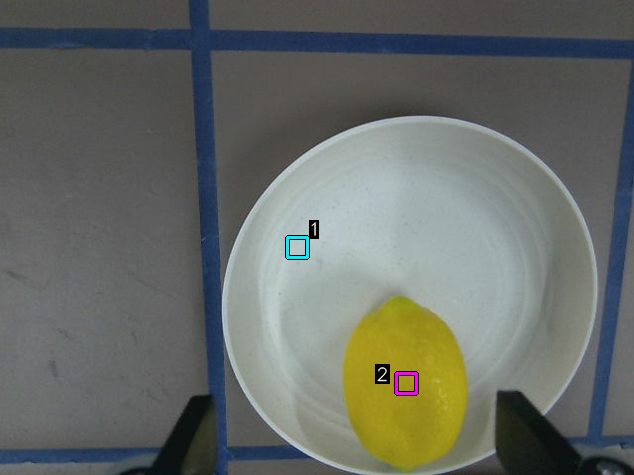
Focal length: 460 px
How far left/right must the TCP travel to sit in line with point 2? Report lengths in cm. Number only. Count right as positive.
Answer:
2.9
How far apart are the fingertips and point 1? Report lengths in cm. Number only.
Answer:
11.0
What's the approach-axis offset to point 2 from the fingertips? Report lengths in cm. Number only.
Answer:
5.2
